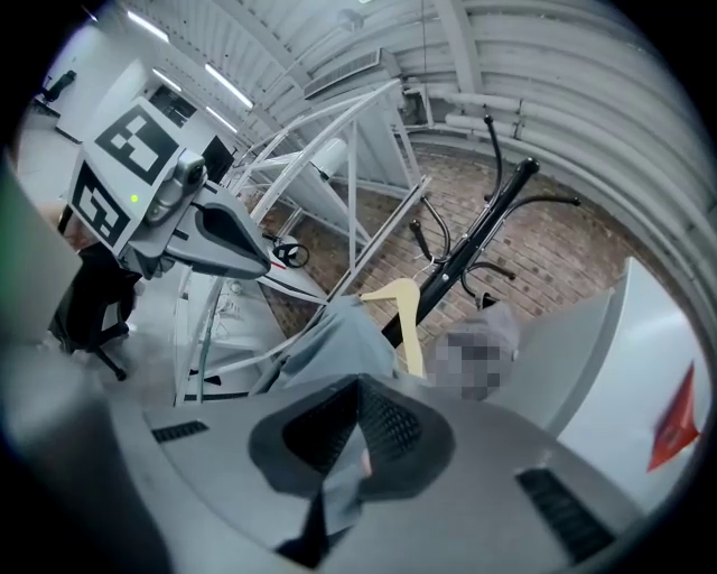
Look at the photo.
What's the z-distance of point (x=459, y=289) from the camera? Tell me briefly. Its depth is about 0.753 m.
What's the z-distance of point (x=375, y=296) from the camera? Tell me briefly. Its depth is about 0.358 m.
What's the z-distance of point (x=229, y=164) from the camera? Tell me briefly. Its depth is about 2.172 m.
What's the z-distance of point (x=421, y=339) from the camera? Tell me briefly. Its depth is about 0.771 m.
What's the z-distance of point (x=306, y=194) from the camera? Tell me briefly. Its depth is about 0.912 m.
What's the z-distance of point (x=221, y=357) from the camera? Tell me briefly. Its depth is about 0.729 m.
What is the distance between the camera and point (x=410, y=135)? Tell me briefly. Depth: 1.240 m.
